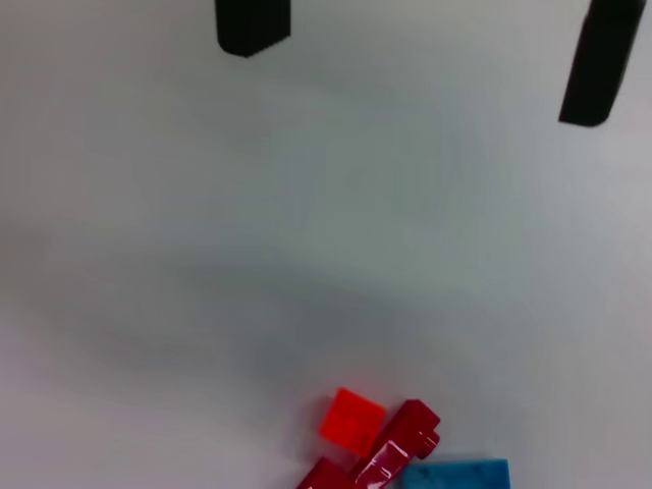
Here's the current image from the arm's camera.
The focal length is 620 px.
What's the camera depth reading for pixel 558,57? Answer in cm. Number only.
22.9

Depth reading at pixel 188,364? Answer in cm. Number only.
19.7

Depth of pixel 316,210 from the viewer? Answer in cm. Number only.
21.1

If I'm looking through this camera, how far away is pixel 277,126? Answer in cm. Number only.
21.7

